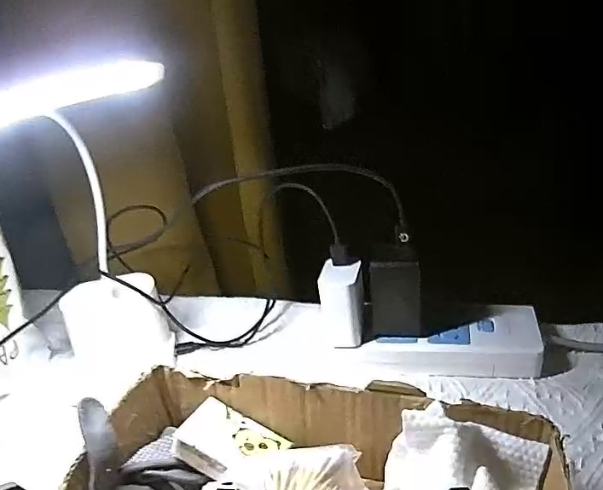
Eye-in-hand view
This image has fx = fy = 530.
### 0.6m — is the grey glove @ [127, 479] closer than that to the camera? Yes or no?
Yes

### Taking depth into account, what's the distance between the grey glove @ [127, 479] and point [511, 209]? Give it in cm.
About 52.6cm

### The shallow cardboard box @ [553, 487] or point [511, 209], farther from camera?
Point [511, 209]

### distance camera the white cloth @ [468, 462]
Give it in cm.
About 24.0cm

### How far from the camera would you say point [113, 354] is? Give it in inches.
About 17.5in

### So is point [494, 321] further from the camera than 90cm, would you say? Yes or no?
No

